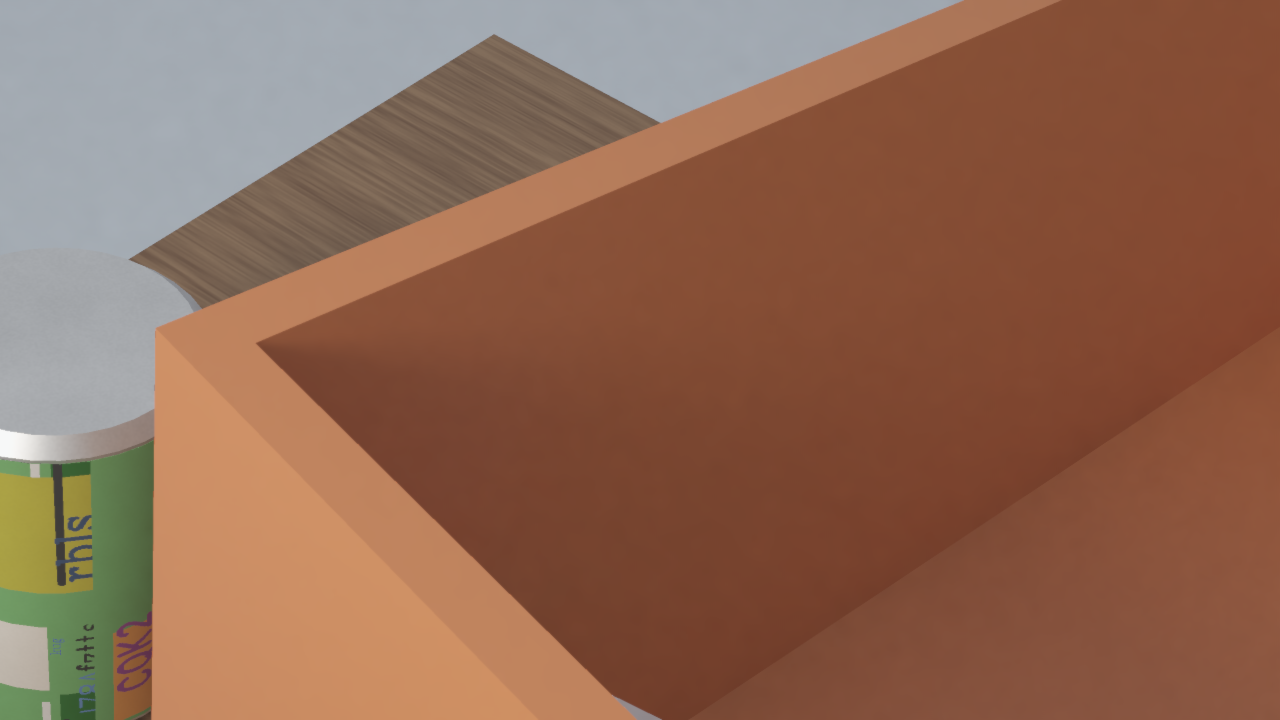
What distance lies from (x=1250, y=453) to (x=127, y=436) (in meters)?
0.40

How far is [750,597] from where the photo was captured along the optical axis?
1.719 ft

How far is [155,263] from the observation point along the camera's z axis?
0.65 m

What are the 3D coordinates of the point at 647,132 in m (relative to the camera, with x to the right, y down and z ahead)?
(0.001, -0.043, 0.374)

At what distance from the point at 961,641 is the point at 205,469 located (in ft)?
1.06

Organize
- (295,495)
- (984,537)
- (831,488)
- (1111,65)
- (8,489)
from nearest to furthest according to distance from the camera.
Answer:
(295,495) < (8,489) < (1111,65) < (831,488) < (984,537)

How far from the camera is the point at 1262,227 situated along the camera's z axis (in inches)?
25.32

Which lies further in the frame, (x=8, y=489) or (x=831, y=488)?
(x=831, y=488)

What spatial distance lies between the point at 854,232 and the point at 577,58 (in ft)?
6.31

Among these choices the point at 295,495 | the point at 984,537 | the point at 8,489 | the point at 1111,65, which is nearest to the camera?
the point at 295,495

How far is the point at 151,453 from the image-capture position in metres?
0.45

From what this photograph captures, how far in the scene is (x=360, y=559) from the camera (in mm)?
288

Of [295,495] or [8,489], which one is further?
[8,489]

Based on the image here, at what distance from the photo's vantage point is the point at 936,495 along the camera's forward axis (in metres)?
0.58

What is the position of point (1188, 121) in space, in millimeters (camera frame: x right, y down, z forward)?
(151, -66, 539)

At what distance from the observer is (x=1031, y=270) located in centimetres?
52.4

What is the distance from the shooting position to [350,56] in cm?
224.9

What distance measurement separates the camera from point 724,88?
91.87 inches

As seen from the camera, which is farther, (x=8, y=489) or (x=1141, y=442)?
(x=1141, y=442)

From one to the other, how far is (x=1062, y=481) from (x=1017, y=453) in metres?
0.05

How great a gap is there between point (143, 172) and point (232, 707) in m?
1.76

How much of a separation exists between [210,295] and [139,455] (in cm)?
20.3

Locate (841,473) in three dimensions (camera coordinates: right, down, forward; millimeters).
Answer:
(53, 30, 516)
